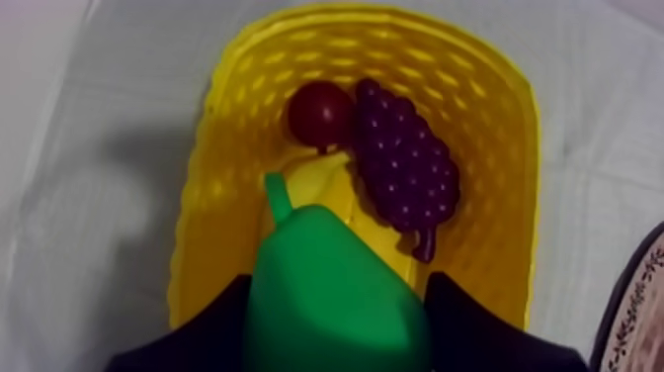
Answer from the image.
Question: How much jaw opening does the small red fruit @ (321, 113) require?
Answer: Something like 4.7 cm.

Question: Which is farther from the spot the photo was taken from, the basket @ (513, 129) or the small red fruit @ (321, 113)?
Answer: The small red fruit is the more distant one.

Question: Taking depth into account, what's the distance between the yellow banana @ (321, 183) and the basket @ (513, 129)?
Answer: roughly 14.2 cm

